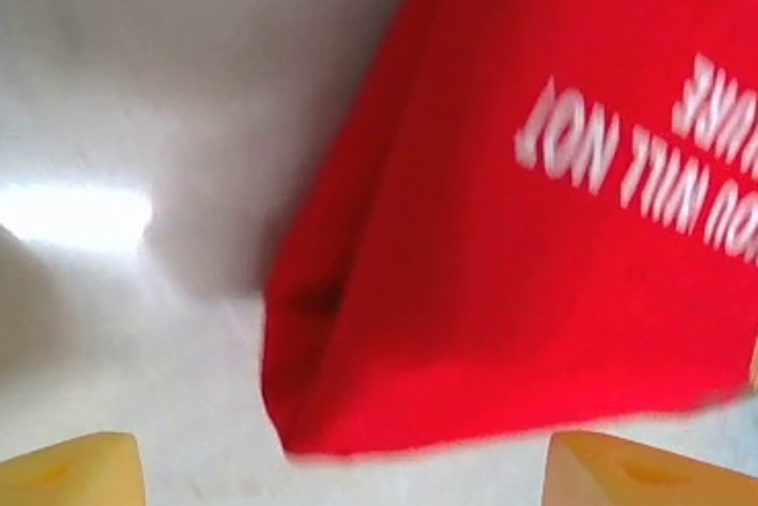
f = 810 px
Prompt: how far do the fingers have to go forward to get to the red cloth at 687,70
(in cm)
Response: It's 3.8 cm.

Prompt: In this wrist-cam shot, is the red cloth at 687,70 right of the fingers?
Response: Yes

